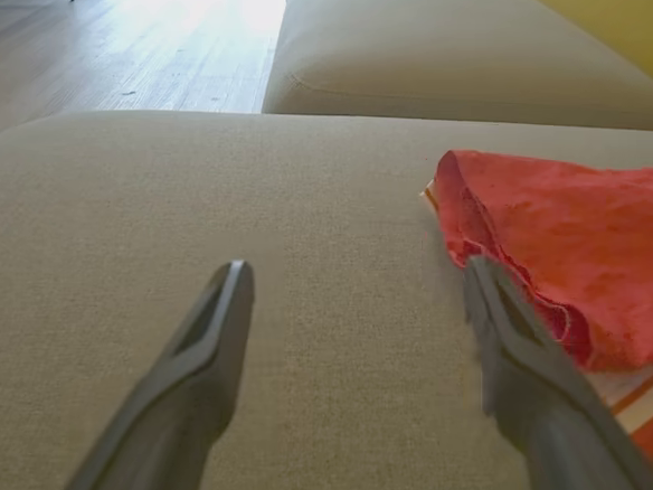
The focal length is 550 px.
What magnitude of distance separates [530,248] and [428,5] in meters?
0.834

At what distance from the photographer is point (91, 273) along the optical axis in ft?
0.971

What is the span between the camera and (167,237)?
32.2 centimetres

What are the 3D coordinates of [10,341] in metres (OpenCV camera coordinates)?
(-0.145, 0.044, 0.258)

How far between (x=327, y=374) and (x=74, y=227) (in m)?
0.185

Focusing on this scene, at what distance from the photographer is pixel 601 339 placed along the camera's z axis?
229 millimetres

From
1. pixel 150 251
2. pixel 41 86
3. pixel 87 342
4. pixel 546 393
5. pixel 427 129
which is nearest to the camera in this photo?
pixel 546 393

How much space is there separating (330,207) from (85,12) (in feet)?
7.141

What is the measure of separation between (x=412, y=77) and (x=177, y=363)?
657 millimetres

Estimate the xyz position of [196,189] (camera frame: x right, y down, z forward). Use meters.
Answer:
(-0.086, -0.037, 0.367)

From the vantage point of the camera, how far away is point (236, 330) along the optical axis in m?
0.090

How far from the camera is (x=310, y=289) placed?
11.36 inches

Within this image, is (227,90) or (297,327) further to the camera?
(227,90)

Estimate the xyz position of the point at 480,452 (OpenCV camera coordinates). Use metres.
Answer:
(0.062, 0.084, 0.220)

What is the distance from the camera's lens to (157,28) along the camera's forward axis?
2006 millimetres

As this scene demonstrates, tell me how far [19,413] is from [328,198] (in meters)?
0.206

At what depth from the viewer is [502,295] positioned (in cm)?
9.4

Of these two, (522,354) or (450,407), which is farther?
(450,407)

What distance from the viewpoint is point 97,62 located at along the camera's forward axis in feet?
5.522

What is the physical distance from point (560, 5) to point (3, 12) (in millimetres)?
1970

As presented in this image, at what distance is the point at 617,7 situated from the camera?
3.085 ft

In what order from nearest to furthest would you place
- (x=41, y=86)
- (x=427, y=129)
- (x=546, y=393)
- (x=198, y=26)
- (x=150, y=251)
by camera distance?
(x=546, y=393)
(x=150, y=251)
(x=427, y=129)
(x=41, y=86)
(x=198, y=26)

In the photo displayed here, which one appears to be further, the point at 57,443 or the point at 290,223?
the point at 290,223
